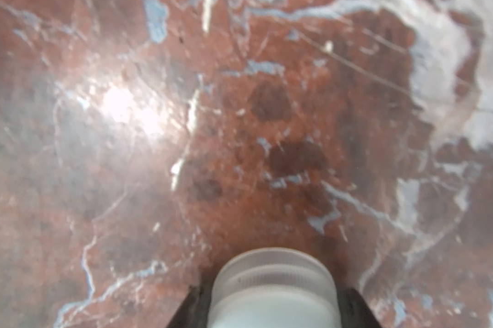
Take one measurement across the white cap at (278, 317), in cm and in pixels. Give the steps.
Real span ~ 3.6 cm
Opposite edges: (209, 317), (339, 317)
Span in the image = 339 - 209 = 130 px
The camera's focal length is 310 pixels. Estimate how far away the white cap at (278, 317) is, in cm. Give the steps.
Distance = focal length * real span / span in the image = 310 * 3.6 / 130 = 8.6 cm
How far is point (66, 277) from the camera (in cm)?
9.7
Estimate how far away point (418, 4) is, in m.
0.065
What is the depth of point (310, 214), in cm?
8.7
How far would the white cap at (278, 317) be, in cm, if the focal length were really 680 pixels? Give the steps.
Distance = focal length * real span / span in the image = 680 * 3.6 / 130 = 18.8 cm
